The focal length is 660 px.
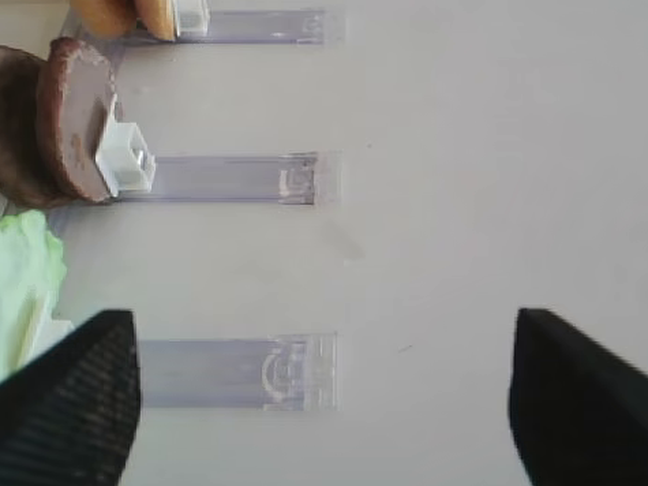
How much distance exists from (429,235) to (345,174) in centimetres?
6.7

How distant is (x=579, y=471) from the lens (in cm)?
9.6

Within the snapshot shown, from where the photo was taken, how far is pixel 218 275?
37.2 centimetres

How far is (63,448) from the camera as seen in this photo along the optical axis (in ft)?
0.30

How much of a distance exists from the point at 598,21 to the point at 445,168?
0.614 feet

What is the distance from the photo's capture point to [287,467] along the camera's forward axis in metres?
0.31

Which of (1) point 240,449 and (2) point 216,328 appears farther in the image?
(2) point 216,328

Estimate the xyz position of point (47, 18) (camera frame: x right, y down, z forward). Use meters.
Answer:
(-0.211, -0.171, 0.506)

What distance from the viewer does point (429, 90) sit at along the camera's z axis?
0.45 meters

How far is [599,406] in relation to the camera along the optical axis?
0.09 metres

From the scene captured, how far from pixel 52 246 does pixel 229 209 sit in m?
0.11

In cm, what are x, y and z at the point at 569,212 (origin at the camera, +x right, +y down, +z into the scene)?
(14.3, -1.8, 38.8)

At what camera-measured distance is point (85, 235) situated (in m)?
0.39

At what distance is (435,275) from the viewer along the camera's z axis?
1.205ft

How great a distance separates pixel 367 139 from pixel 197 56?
147 mm

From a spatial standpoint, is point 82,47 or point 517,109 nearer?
point 82,47

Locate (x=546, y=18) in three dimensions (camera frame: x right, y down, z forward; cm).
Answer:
(16.5, -16.6, 48.9)

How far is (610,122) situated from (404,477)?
10.40 inches

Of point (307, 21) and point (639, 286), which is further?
point (307, 21)

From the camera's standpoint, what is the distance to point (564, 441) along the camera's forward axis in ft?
0.33

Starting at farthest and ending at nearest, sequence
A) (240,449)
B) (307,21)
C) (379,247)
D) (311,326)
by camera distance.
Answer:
1. (307,21)
2. (379,247)
3. (311,326)
4. (240,449)

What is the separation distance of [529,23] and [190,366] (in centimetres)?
34.5

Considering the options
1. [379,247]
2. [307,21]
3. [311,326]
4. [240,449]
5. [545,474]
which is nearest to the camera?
[545,474]
